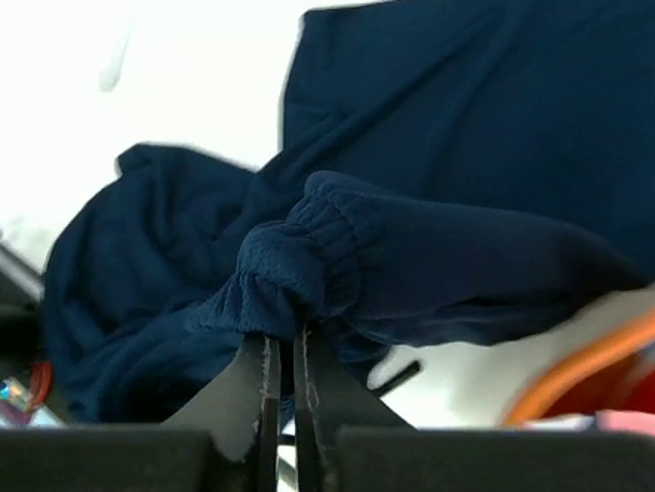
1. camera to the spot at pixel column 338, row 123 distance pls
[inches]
16.9
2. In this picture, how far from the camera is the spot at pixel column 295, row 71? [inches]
18.0
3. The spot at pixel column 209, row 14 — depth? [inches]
19.6
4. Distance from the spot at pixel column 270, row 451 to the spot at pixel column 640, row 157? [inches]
14.9
